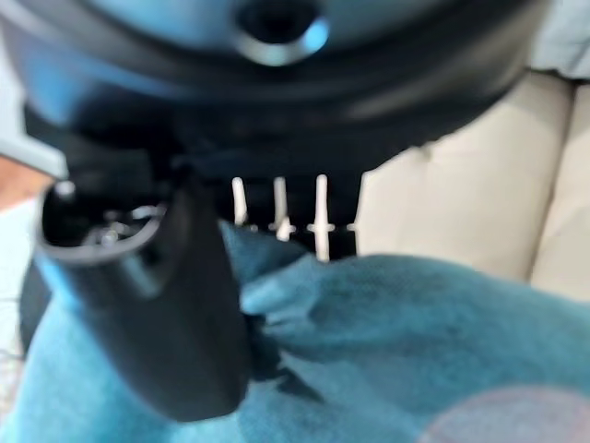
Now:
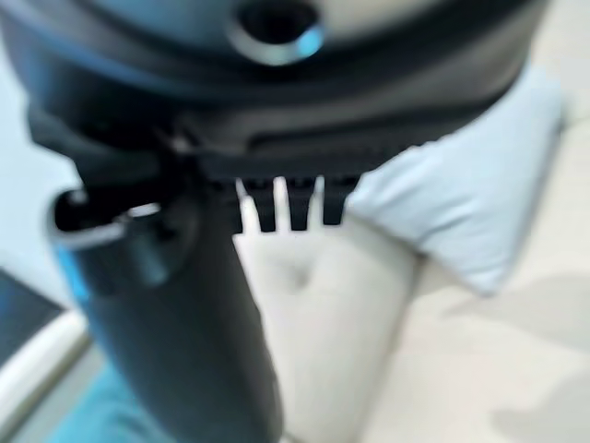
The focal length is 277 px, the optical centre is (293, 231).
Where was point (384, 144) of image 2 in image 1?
on the gripper
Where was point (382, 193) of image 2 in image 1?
hidden
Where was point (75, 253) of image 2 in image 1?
on the gripper
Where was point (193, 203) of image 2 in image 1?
on the gripper
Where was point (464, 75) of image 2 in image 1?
on the gripper
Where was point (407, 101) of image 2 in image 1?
on the gripper
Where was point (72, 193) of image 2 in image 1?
on the gripper
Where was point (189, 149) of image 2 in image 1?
on the gripper
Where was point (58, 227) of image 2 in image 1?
on the gripper
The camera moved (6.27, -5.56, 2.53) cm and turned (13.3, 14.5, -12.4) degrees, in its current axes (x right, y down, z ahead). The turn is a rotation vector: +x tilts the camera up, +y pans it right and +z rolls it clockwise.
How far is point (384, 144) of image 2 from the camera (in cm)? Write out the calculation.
Match in image 1: it moves with the camera, so can't triangulate
Estimated depth ≈ 6.2 cm
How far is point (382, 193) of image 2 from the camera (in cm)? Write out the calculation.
Match in image 1: hidden, so can't triangulate
Estimated depth ≈ 35.9 cm
